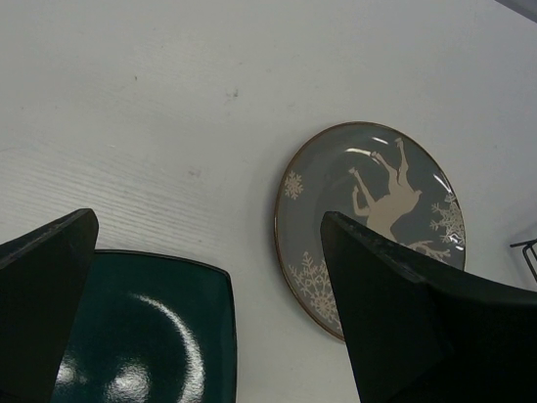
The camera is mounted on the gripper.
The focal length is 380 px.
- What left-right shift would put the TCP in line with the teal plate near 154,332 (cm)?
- left by 4.6 centimeters
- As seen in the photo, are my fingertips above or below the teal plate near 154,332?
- above
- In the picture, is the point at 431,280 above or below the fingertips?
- below
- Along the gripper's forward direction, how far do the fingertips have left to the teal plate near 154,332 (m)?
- ~0.008 meters
